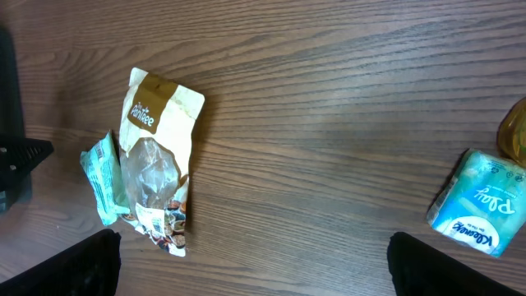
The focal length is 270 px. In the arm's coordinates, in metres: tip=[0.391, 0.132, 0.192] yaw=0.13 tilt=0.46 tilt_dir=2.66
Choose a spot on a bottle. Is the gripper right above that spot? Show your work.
Bottle: pixel (512, 131)
Where the gripper would land: (333, 150)
Error right in the picture: about 0.141 m
Error up in the picture: about 0.029 m
Picture right, in the arm's axes = (cos(yaw), sin(yaw)) = (cos(0.13), sin(0.13)) = (0.992, 0.130)
Picture up, in the arm's axes = (-sin(yaw), cos(yaw)) = (-0.130, 0.992)
Move = error right * picture right + error up * picture up = 0.141 * (0.992, 0.130) + 0.029 * (-0.130, 0.992) = (0.136, 0.047) m
New position = tip + move = (0.391, 0.132) + (0.136, 0.047) = (0.527, 0.179) m
Distance to move = sqrt(0.136^2 + 0.047^2) = 0.144 m
Lined up (within 0.02 m)? 0.144 >= 0.02, so no
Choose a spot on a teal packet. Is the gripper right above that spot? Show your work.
Teal packet: pixel (99, 164)
Where the gripper would land: (333, 150)
Error right in the picture: about -0.327 m
Error up in the picture: about -0.041 m
Picture right, in the arm's axes = (cos(yaw), sin(yaw)) = (cos(0.13), sin(0.13)) = (0.992, 0.130)
Picture up, in the arm's axes = (-sin(yaw), cos(yaw)) = (-0.130, 0.992)
Move = error right * picture right + error up * picture up = -0.327 * (0.992, 0.130) + (-0.041) * (-0.130, 0.992) = (-0.319, -0.083) m
New position = tip + move = (0.391, 0.132) + (-0.319, -0.083) = (0.072, 0.049) m
Distance to move = sqrt((-0.319)^2 + (-0.083)^2) = 0.330 m
Lined up (within 0.02 m)? 0.330 >= 0.02, so no
